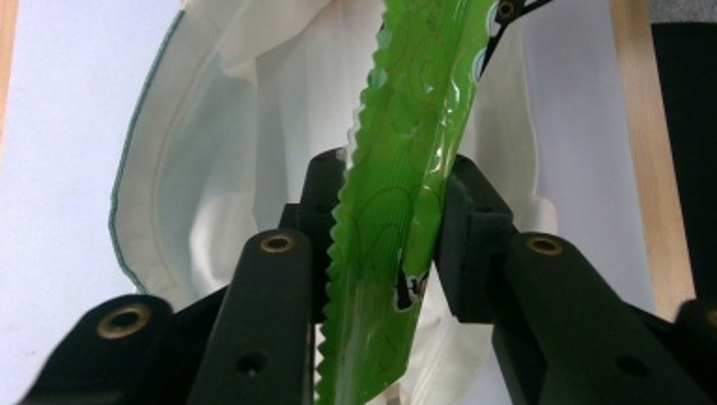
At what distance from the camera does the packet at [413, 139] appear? 8.9 centimeters
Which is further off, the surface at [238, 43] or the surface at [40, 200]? the surface at [40, 200]
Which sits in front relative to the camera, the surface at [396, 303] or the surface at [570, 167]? the surface at [396, 303]
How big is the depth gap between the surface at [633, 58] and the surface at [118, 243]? 9.7 centimeters
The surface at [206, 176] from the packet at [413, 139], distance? 17.7 centimeters
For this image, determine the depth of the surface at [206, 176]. 23.4 centimeters
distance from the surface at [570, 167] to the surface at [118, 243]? 26.7 centimeters
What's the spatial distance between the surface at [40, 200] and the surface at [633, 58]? 47.1 centimeters
